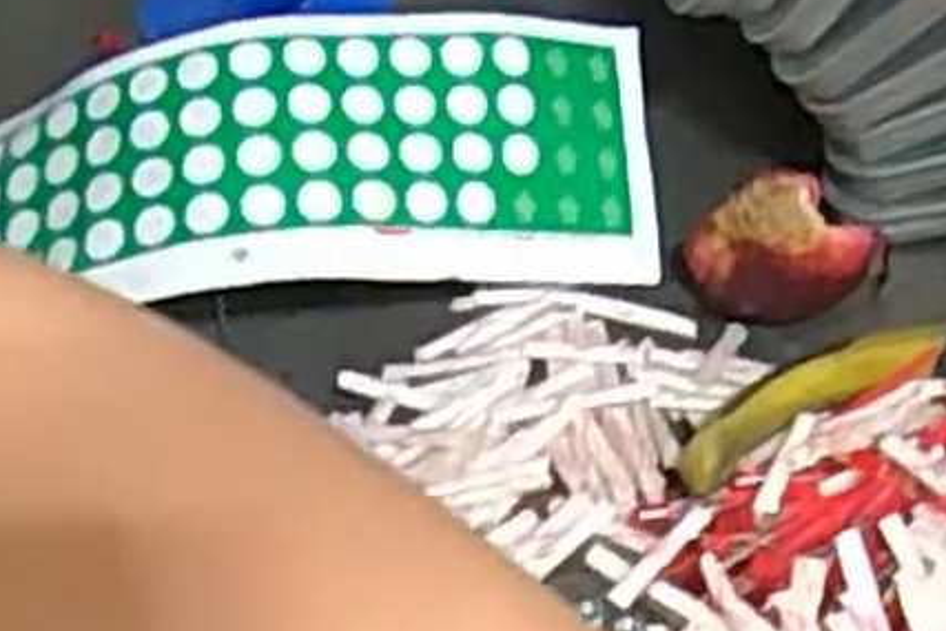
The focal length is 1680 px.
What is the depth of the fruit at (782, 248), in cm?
43.0
